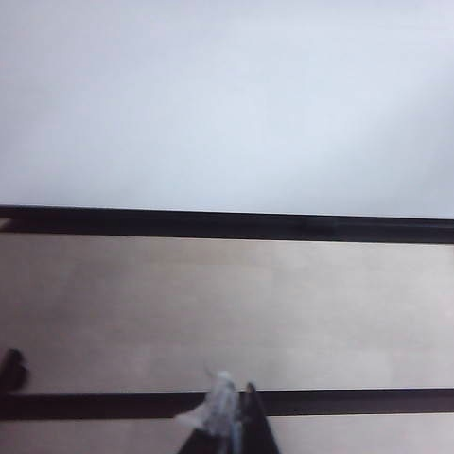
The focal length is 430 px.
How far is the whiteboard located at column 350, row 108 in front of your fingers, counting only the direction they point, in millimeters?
317
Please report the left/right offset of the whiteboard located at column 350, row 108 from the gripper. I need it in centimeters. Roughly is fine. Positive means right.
+7
